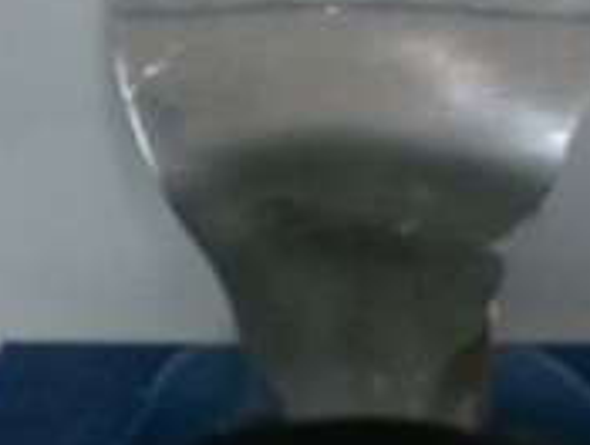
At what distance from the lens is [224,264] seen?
4.15 inches

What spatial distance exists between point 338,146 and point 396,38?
13 mm

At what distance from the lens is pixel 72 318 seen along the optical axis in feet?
0.349

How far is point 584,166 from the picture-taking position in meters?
0.106

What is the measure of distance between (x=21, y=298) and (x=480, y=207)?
4.9 centimetres

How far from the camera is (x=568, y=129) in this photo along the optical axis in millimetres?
106

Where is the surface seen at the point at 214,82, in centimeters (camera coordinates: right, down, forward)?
(-0.8, -1.5, 10.7)

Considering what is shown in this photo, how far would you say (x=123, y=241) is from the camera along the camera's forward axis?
109 mm

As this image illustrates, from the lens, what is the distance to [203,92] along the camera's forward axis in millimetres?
107

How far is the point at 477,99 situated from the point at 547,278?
0.019m

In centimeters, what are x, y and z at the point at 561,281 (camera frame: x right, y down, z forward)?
(2.6, 0.6, 10.2)

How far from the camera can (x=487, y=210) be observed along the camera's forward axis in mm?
104

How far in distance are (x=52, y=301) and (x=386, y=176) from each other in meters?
0.037

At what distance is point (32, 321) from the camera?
10.7 cm

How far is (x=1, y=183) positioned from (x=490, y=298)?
0.177 feet

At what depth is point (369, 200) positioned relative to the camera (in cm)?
10.4

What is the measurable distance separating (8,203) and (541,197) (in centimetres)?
5.7

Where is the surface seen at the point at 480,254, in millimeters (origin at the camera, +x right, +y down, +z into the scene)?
(18, 3, 104)
